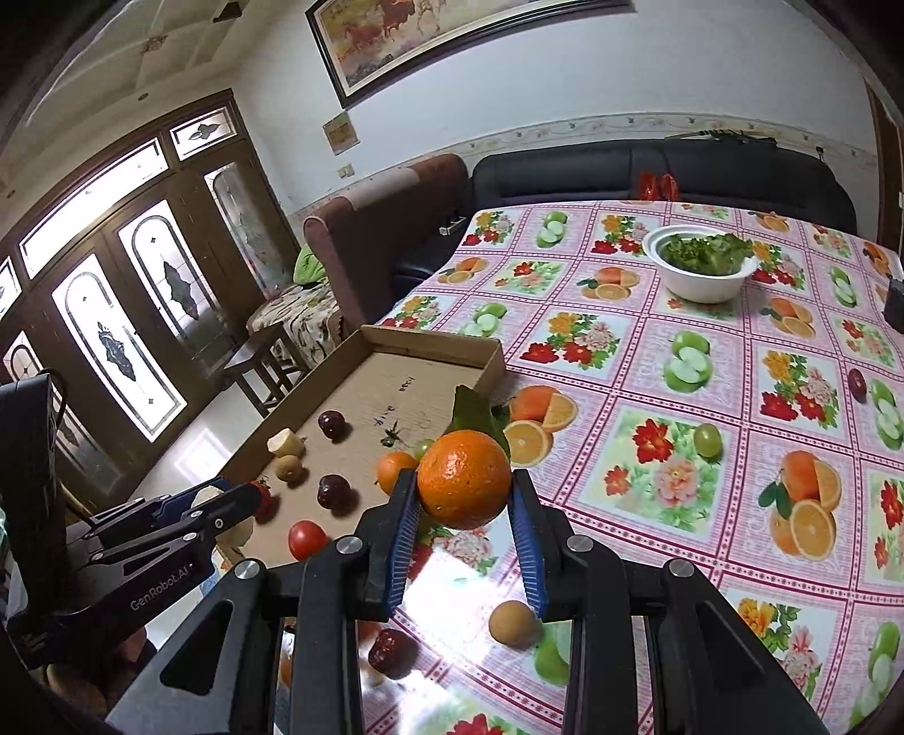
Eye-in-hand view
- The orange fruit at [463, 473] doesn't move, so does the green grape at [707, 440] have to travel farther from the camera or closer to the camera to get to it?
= closer
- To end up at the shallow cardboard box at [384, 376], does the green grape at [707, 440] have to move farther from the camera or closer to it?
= farther
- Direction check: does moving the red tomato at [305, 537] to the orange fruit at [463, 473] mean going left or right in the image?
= right
